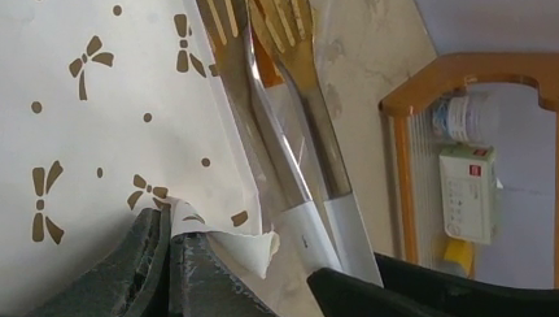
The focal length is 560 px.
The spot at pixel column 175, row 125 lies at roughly 0.15m from the camera.
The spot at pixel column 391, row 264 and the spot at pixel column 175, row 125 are 0.18m apart.
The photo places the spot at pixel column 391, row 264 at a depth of 0.30m.
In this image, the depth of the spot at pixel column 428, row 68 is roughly 0.67m.
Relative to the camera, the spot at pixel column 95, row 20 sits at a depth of 0.14m.
